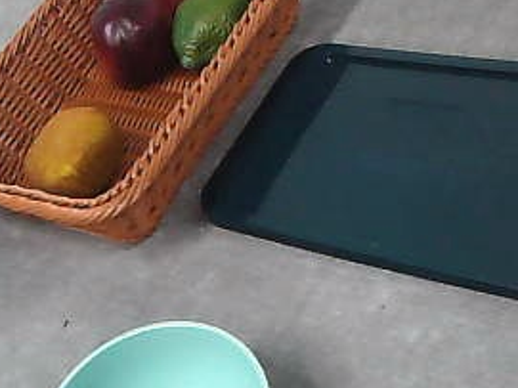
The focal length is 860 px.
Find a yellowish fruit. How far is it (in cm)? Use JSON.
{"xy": [79, 150], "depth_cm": 55.0}
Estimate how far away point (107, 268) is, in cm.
55.8
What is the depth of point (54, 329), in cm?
54.2
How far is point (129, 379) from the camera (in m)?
0.45
